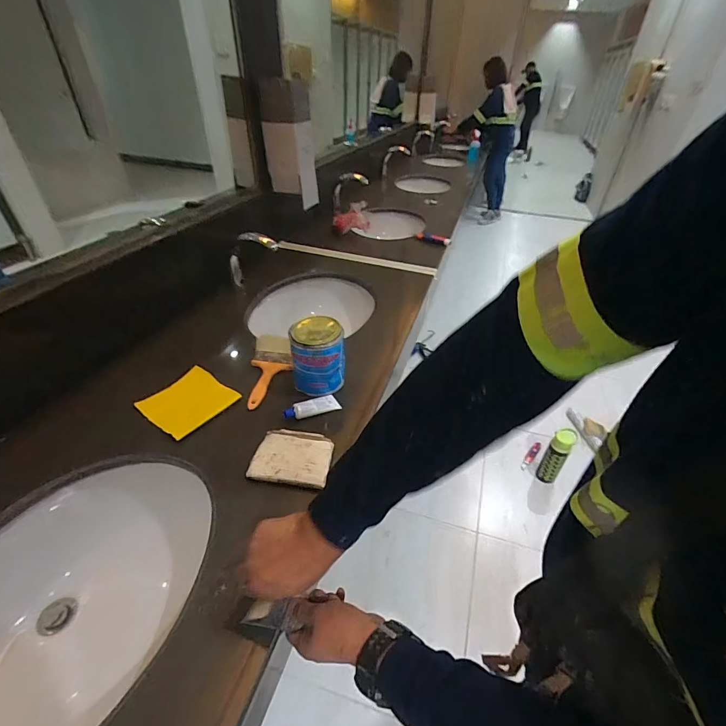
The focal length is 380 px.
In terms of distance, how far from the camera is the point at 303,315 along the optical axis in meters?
1.236

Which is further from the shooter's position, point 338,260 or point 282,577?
point 338,260

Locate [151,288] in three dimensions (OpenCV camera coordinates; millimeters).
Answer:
(-535, -187, 982)

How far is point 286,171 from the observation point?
4.141 ft

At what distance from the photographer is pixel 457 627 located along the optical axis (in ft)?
3.956

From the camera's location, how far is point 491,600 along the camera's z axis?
3.210 feet

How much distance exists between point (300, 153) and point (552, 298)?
1.186 metres

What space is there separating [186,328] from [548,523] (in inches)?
58.71

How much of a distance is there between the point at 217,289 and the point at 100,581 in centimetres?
74.7

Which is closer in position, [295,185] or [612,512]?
[612,512]

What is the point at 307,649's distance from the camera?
1.389 ft

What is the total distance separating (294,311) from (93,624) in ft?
2.876

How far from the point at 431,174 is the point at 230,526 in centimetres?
262.1

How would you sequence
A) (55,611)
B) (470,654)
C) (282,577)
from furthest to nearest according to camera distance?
(470,654)
(55,611)
(282,577)

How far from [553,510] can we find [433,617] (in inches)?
25.50

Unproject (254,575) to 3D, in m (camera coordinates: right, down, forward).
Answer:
(-0.119, 0.234, 0.408)

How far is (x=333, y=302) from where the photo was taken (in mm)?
1267

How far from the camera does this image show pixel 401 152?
2.347 m

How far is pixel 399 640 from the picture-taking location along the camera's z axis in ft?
1.219

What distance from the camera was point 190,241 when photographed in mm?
1027

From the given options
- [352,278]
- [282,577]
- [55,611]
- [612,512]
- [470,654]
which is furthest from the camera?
[352,278]

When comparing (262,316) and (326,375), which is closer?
(326,375)

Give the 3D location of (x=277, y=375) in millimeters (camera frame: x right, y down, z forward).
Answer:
(-185, 28, 823)
